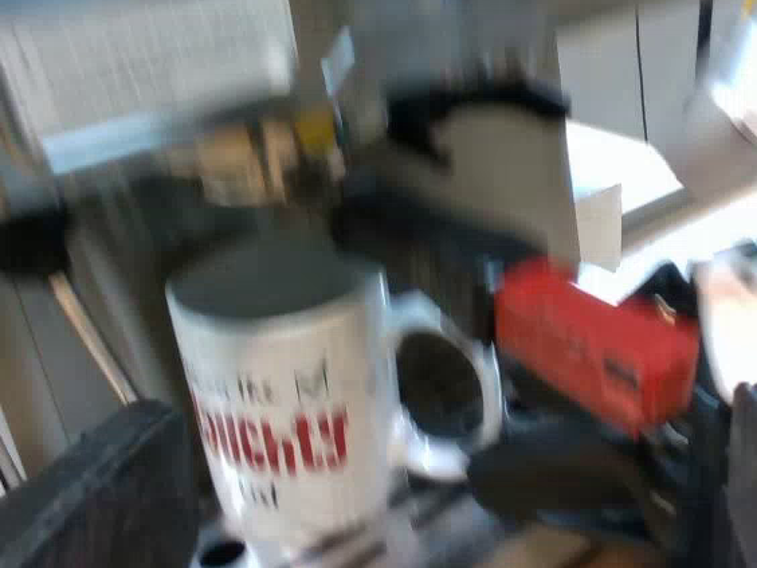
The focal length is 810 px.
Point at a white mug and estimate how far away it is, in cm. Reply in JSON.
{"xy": [290, 330], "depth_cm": 27.5}
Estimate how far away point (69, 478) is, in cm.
9.3
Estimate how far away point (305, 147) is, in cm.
25.3
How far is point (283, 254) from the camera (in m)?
0.314
